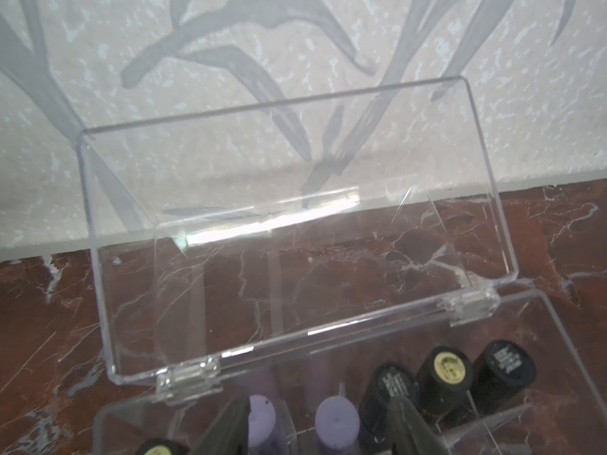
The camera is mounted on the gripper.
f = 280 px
Is the closest approach of the TCP's axis to the organizer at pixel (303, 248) within 2 cm?
1. Yes 2. No
2
Looking down the gripper's axis, how far ahead of the tips is the organizer?
1. 18.6 cm 2. 52.3 cm 3. 31.2 cm 4. 87.7 cm
1
